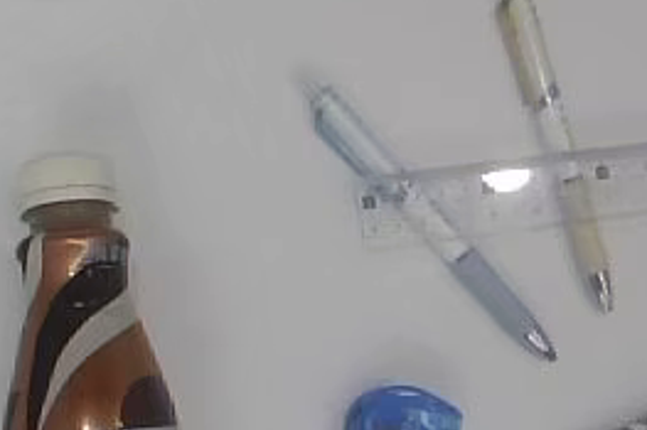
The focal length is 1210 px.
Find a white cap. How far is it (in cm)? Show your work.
Location: (55, 178)
Edges: (19, 187), (111, 175)
Apparent size = sqrt((111 - 19)**2 + (187 - 175)**2) = 93 px
Actual size ~ 3.1 cm
Distance = focal length * actual size / apparent size = 1210 * 3.1 / 93 = 40.3 cm
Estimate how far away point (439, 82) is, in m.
0.49
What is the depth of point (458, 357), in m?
0.47
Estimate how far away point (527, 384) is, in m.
0.47
